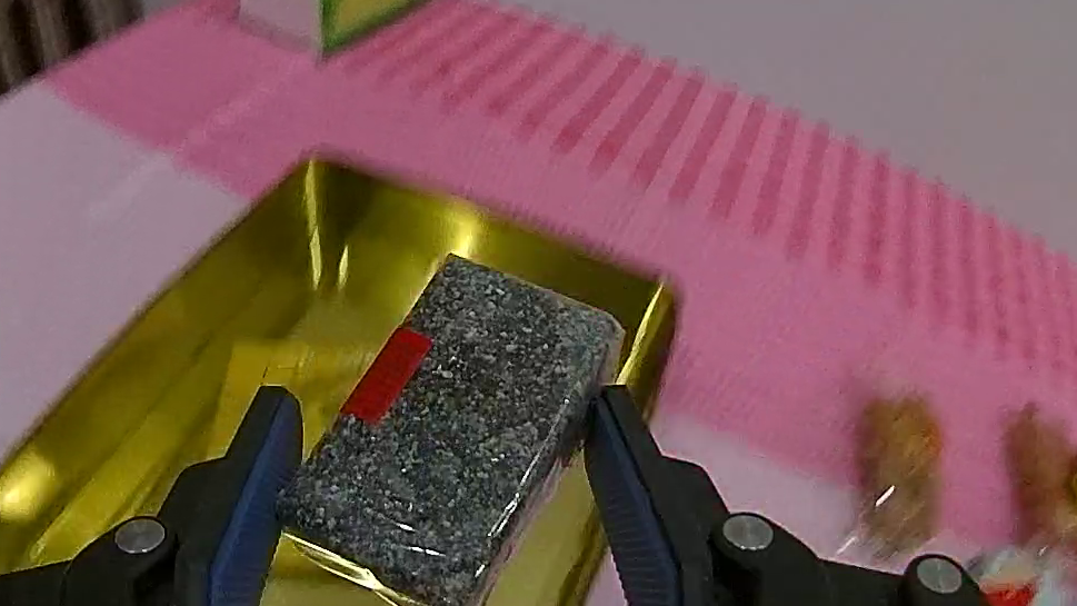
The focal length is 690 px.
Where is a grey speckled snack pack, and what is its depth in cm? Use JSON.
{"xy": [460, 426], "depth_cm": 10.6}
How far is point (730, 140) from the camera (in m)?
0.430
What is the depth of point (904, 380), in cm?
28.9
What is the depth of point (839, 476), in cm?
25.0
